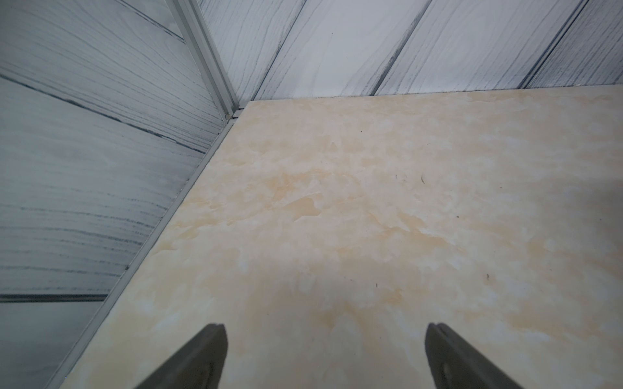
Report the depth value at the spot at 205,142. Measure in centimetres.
39.7 cm.
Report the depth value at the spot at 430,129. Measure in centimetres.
29.0 cm.
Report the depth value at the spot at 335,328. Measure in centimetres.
16.4 cm.
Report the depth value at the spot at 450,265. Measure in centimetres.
18.2 cm.
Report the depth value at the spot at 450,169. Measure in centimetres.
24.5 cm.
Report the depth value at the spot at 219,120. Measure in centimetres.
43.2 cm.
